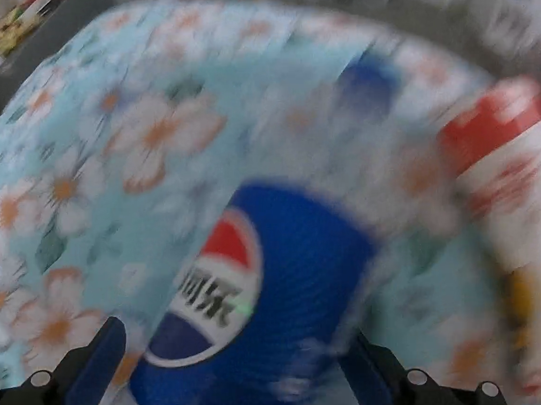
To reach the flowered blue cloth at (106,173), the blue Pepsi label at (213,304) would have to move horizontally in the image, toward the left.
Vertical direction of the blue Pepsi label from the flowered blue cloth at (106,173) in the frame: down
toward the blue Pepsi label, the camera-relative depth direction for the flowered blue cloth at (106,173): closer
